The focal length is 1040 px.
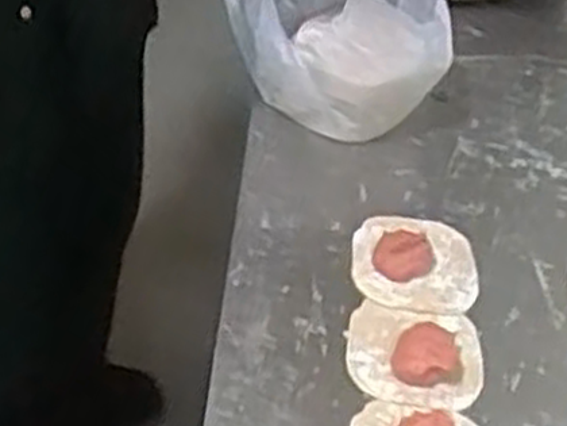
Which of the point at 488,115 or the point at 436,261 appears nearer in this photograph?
the point at 436,261

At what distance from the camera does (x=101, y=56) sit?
1.162 meters

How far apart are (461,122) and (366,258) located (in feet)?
0.523

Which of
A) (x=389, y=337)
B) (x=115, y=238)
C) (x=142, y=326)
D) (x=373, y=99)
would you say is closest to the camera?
(x=389, y=337)

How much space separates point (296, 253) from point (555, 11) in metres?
0.364

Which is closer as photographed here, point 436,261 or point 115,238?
point 436,261

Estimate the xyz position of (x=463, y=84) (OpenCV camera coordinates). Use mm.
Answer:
(136, -97, 776)

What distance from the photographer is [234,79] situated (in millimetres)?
1764

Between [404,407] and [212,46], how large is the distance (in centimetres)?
126.1

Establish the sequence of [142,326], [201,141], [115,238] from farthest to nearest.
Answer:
[201,141], [142,326], [115,238]

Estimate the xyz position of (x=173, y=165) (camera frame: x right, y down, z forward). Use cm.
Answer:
(-21.2, -9.1, 199.1)

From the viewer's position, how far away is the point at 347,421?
57.5 centimetres

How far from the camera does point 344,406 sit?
0.583 metres

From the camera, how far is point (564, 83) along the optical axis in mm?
787

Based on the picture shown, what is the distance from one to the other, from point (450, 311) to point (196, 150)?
53.57 inches

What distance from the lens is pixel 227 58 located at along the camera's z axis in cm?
174.8

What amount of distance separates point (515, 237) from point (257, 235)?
0.171m

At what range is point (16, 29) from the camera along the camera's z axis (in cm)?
74.8

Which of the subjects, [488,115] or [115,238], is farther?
[115,238]

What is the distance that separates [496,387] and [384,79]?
0.214m

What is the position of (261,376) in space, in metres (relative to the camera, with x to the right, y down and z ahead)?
(-0.013, 0.092, 0.593)

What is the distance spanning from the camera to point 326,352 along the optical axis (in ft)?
2.003

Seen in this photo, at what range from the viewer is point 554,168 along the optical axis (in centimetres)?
73.1
